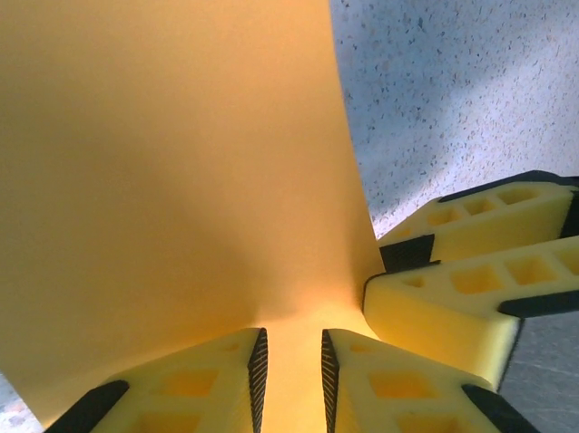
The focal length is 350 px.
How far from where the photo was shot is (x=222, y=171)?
0.097 m

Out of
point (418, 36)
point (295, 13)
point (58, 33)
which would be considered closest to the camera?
point (58, 33)

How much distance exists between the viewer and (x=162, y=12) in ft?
0.256

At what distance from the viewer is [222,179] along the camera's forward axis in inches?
3.84

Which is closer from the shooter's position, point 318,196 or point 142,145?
point 142,145

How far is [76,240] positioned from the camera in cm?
7.8

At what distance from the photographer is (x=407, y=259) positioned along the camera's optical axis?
0.114 m

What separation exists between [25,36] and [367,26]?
103 millimetres

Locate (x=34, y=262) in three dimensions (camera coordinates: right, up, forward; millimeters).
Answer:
(-54, -10, 74)

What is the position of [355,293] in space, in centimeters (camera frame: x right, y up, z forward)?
(2.2, -2.6, 11.7)

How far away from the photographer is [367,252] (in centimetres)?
11.8

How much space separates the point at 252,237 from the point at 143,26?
0.061 meters

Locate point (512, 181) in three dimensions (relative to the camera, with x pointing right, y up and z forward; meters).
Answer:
(0.078, 0.012, 0.123)

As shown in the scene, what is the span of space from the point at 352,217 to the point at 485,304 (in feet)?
0.170

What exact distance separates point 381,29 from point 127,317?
12.8cm

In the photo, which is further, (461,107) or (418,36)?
(461,107)

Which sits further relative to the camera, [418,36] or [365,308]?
[418,36]

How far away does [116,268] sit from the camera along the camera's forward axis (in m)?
0.085

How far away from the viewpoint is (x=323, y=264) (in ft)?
0.386

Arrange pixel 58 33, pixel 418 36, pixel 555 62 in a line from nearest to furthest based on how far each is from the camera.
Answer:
1. pixel 58 33
2. pixel 418 36
3. pixel 555 62

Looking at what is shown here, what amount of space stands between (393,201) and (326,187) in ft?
0.192

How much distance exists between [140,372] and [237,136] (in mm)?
62

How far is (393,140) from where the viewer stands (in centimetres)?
15.3
